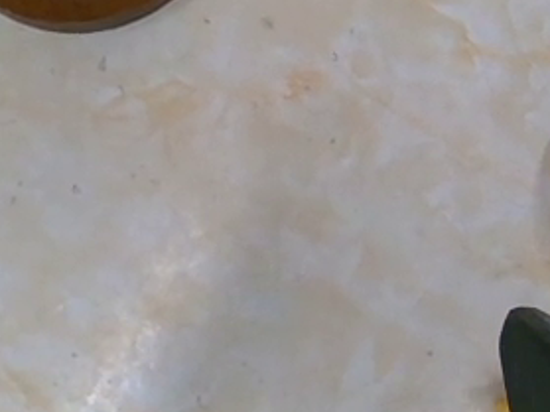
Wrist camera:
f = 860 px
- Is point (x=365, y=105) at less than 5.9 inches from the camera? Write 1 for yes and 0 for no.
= 0
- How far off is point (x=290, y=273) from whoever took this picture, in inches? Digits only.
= 11.9
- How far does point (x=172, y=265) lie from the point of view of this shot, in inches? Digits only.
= 11.9
